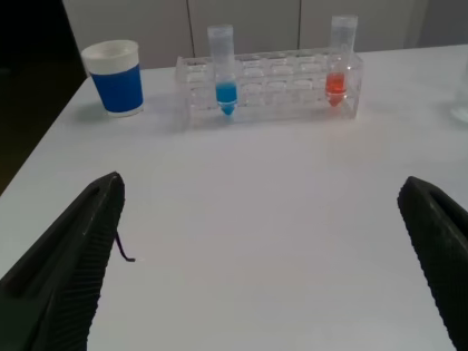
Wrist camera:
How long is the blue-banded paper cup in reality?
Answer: 10.6 centimetres
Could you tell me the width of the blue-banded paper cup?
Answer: 6.2 centimetres
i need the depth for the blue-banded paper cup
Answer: 47.5 centimetres
